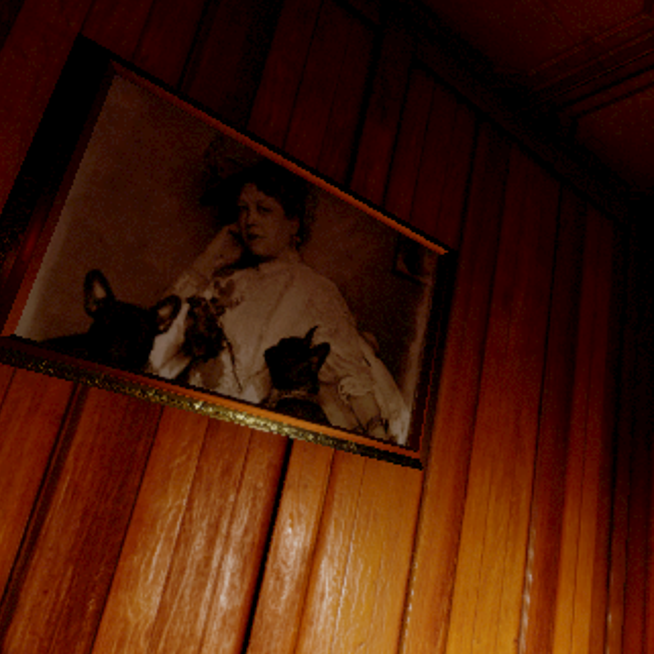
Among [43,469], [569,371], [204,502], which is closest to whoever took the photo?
[43,469]

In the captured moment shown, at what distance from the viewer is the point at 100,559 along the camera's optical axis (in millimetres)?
1269

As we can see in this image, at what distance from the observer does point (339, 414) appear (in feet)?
5.17

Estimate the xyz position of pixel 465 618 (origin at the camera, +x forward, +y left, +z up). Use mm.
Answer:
(1732, -381, -785)

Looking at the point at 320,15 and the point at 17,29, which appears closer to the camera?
the point at 17,29

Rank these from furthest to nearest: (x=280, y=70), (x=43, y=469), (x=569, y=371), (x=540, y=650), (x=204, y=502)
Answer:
(x=569, y=371), (x=540, y=650), (x=280, y=70), (x=204, y=502), (x=43, y=469)

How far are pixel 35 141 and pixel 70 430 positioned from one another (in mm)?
528

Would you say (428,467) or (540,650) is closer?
(428,467)

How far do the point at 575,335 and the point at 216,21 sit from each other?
1487 mm

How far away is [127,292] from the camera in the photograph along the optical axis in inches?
52.9

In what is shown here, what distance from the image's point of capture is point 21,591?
120 centimetres

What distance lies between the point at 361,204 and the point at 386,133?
0.87 ft

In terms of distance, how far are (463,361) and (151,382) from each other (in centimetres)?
89

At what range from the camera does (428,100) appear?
6.30 feet

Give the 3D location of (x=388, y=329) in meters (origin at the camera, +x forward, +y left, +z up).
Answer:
(1.70, -0.17, -0.01)

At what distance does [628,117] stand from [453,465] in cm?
131

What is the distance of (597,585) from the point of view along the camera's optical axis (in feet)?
6.83

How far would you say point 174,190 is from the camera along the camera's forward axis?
1.42 m

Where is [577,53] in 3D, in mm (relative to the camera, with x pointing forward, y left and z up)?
(1855, -761, 829)

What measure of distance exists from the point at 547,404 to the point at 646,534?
64 centimetres

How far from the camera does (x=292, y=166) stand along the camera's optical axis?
1579 mm

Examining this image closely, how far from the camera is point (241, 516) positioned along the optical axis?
142cm

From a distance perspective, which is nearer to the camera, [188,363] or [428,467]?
[188,363]
